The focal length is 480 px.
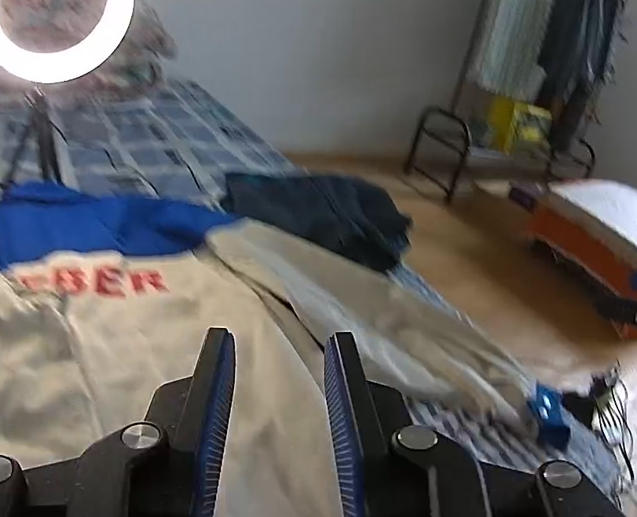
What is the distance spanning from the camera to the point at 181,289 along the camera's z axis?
0.59 m

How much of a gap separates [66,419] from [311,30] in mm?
1902

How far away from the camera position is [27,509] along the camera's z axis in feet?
0.20

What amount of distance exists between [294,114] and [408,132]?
0.72 meters

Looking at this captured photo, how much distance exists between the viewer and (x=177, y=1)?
5.061 feet

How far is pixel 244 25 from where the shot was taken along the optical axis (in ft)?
5.70

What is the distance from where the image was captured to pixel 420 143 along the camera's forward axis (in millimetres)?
2420

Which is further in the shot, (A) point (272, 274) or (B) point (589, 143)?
(B) point (589, 143)

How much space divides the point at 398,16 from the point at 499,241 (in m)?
1.14

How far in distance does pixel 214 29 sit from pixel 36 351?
1.61 meters

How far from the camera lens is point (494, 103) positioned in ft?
7.66

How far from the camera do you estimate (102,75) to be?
1.16m

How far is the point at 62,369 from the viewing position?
414 millimetres

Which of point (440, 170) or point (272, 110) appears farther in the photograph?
point (440, 170)

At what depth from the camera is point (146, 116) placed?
4.072ft

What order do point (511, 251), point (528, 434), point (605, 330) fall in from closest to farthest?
1. point (528, 434)
2. point (605, 330)
3. point (511, 251)

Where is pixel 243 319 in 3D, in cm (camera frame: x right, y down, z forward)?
(-8.9, 7.4, 56.8)

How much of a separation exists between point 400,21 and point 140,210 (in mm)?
1850

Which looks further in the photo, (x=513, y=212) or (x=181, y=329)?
(x=513, y=212)

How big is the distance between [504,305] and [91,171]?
4.128ft

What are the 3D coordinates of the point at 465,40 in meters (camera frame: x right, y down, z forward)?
(0.818, -1.160, 2.335)

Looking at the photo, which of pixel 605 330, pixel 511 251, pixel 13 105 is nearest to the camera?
pixel 13 105

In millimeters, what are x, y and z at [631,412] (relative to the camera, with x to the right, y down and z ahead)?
(931, 468, 1159)
